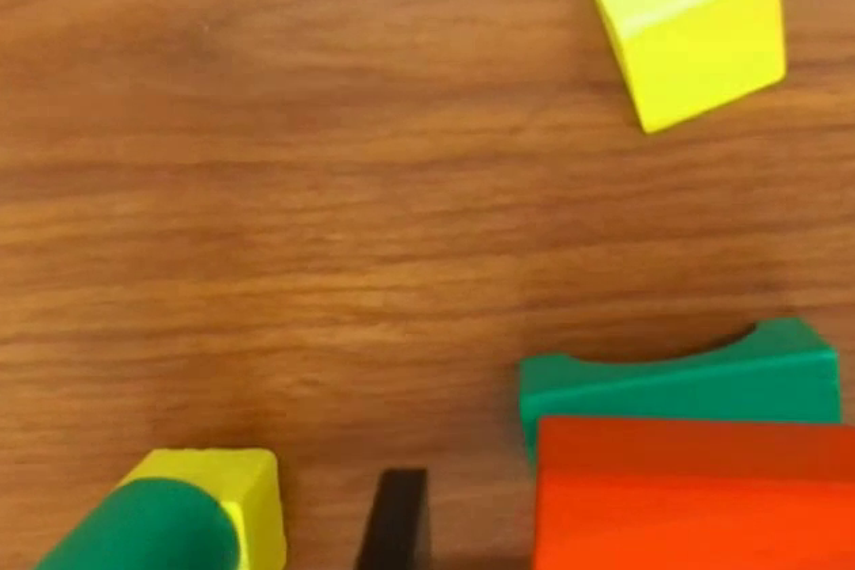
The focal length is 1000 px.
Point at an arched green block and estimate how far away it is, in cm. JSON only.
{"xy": [684, 388], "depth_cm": 18.6}
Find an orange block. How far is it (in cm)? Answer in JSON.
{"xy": [714, 563], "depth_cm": 16.1}
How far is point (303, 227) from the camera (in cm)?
20.3
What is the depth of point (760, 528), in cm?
15.9
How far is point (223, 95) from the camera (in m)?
0.197
